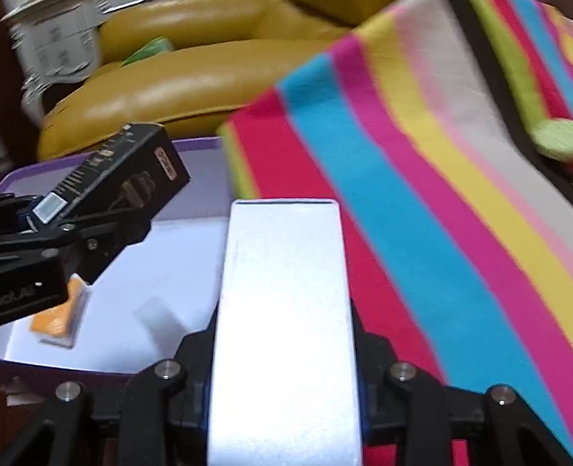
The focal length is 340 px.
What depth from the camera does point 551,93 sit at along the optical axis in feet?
1.049

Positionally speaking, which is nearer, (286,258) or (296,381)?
(296,381)

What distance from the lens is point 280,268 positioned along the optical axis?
0.100m

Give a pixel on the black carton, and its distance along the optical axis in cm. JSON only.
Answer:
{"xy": [127, 176], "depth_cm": 16.5}

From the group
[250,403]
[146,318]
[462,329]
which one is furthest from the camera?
[146,318]

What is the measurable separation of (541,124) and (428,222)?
0.242 metres

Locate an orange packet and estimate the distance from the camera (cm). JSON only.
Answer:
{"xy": [58, 321], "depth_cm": 28.6}

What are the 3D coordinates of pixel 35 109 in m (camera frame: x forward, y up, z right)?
(1.015, 0.476, -0.987)

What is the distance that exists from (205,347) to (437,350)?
0.152 meters

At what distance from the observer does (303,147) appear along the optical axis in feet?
1.040

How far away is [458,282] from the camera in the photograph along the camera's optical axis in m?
0.214

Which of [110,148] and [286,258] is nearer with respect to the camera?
[286,258]

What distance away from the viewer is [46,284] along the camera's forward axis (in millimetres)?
98

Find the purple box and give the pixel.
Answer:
(182, 148)

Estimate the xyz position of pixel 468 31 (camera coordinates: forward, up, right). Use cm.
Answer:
(31.6, 23.9, 21.8)

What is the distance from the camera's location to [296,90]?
343 millimetres

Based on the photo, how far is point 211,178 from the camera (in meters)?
0.368

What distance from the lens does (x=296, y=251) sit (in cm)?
10.4

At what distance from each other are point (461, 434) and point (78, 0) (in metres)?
1.378

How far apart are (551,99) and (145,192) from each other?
469mm
